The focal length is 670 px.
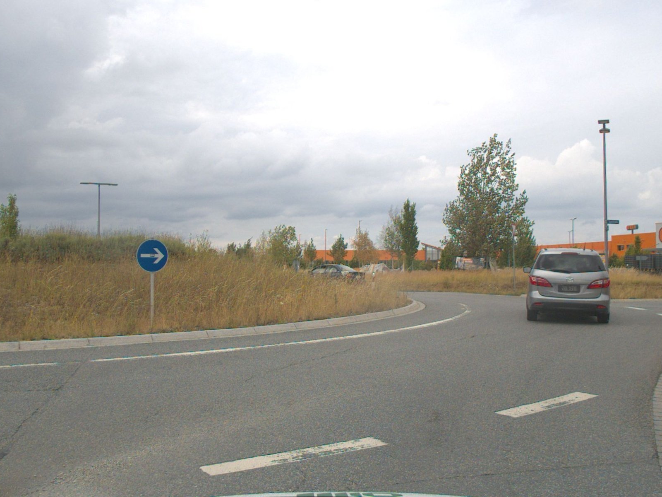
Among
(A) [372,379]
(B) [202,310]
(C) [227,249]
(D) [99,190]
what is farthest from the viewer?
(D) [99,190]

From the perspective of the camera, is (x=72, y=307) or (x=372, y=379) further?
(x=72, y=307)

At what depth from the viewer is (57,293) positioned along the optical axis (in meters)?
13.9

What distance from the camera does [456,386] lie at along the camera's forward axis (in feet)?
24.2

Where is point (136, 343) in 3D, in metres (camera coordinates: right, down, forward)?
(-3.04, 1.42, 10.38)

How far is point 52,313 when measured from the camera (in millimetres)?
12868

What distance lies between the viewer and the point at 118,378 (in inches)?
303

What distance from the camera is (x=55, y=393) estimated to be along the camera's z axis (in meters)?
6.89

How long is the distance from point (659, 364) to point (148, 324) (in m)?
8.19

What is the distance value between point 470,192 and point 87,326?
4488 centimetres

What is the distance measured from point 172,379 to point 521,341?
6.12 m

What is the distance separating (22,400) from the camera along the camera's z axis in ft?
22.1

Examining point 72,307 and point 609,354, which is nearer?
point 609,354

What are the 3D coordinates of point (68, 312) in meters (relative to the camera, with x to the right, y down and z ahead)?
(-5.06, 1.18, 12.75)

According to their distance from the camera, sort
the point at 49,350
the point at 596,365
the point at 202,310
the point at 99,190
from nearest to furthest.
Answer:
the point at 596,365 < the point at 49,350 < the point at 202,310 < the point at 99,190

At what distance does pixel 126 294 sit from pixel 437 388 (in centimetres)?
879

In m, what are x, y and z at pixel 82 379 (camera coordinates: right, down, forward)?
(-2.84, 1.43, 7.57)

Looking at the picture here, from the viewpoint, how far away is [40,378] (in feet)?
25.2

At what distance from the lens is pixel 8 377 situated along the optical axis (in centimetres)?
773

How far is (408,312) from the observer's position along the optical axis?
656 inches

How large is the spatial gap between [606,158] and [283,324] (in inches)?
832

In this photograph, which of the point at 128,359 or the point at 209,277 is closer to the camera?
the point at 128,359

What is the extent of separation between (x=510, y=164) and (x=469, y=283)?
1549 cm
